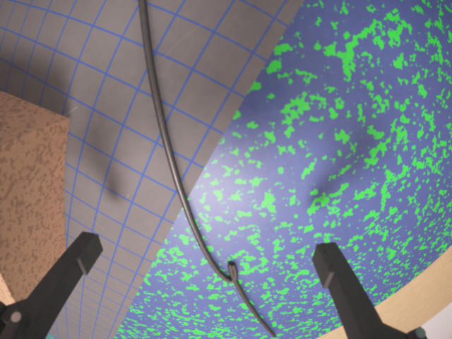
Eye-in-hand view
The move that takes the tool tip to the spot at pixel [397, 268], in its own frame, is 16.4 cm to the right, 6.6 cm down and 3.1 cm forward.
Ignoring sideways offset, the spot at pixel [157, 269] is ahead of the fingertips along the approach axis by 3.2 cm.
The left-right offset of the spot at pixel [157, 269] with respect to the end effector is 3.9 cm to the left.
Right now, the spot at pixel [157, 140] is 5.9 cm from the gripper tips.
